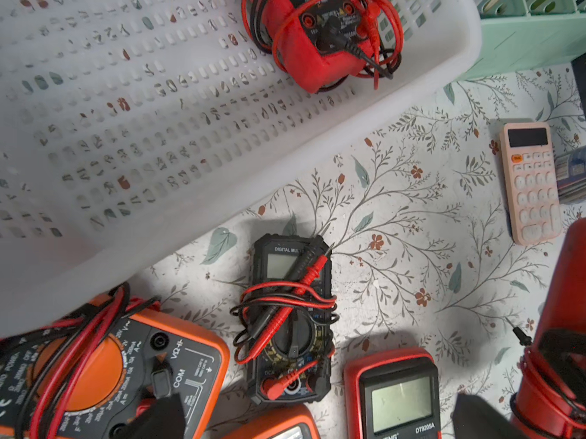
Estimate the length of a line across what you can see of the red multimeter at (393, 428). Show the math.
True span ≈ 8.3 cm
Edges: (348, 432), (439, 425)
Span in the image = √((439 − 348)² + (432 − 425)²) = 91 px
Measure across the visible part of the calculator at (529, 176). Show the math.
True span ≈ 13.8 cm
Edges: (522, 123), (538, 242)
Span in the image = √((538 − 522)² + (242 − 123)²) = 120 px
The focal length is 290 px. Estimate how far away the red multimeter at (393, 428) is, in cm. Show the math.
Depth = focal length × true span / span in the image = 290 × 8.3 / 91 = 26.5 cm
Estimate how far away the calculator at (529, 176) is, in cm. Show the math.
Depth = focal length × true span / span in the image = 290 × 13.8 / 120 = 33.4 cm
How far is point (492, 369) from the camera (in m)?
0.33
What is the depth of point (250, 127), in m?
0.25
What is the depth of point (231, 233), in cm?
23.9
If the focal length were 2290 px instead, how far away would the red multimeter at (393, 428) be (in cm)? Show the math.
Depth = focal length × true span / span in the image = 2290 × 8.3 / 91 = 208.9 cm
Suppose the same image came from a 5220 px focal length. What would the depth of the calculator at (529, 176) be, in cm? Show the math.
Depth = focal length × true span / span in the image = 5220 × 13.8 / 120 = 600.3 cm
